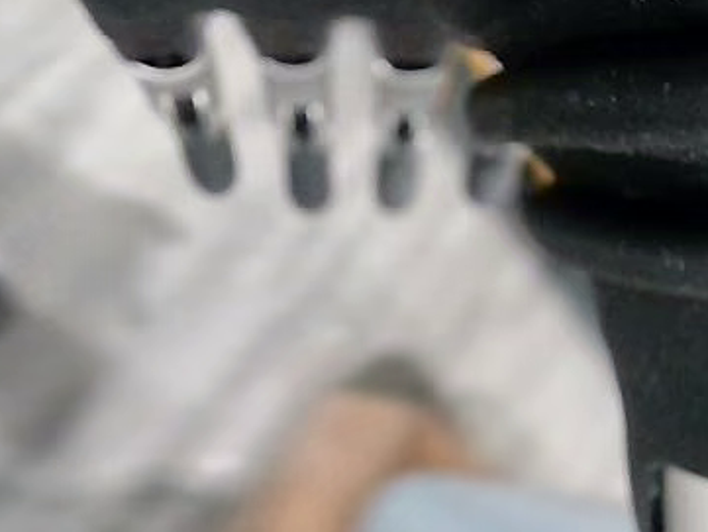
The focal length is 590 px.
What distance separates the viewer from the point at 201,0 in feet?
0.32

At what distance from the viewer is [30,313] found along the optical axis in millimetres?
540

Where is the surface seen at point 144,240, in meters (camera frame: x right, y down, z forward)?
(-0.217, -0.025, 0.608)

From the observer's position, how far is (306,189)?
0.654 ft

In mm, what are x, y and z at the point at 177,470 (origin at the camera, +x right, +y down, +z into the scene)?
(-177, 204, 571)

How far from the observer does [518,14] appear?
2.67 inches

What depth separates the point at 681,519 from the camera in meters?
0.09

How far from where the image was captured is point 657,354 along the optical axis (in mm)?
77

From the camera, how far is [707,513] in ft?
0.27

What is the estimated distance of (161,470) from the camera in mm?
564

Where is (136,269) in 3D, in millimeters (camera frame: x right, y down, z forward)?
(-223, 5, 598)

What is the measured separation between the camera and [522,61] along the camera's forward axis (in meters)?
0.07
